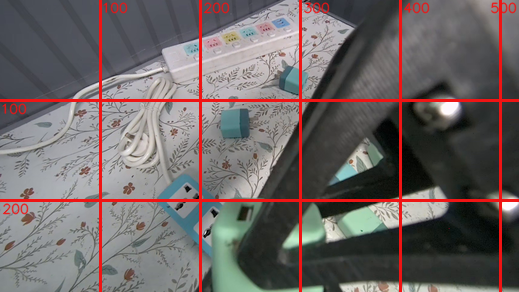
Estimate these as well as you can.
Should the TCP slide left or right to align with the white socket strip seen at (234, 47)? Left
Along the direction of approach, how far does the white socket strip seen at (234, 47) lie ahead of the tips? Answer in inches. About 16.4 inches
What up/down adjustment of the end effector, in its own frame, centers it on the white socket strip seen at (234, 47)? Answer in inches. 3.5 inches up
